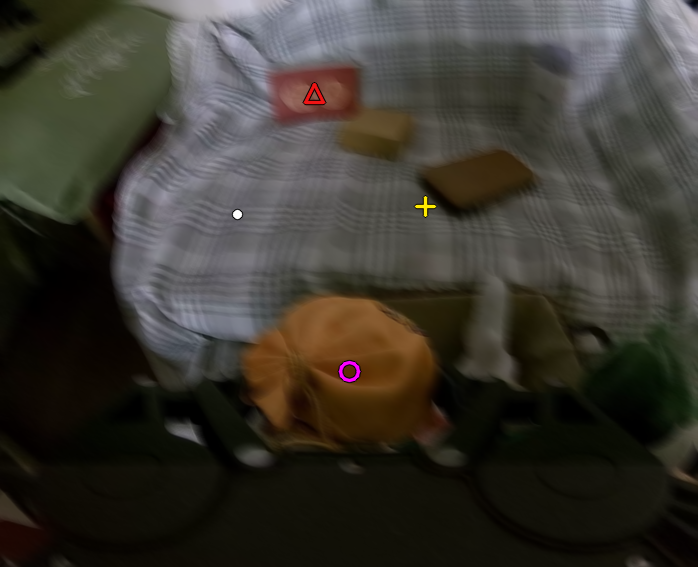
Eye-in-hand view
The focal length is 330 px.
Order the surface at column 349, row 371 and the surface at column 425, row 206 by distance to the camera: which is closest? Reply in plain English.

Between the surface at column 349, row 371 and the surface at column 425, row 206, the one closer to the camera is the surface at column 349, row 371.

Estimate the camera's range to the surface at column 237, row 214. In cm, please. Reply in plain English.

The surface at column 237, row 214 appears at a camera distance of 35.4 cm.

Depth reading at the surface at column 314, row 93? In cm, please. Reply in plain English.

Looking through the camera, the surface at column 314, row 93 is about 45.4 cm away.

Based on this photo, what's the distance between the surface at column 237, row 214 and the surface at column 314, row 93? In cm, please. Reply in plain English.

Going straight from the surface at column 237, row 214 to the surface at column 314, row 93 covers 25.7 cm.

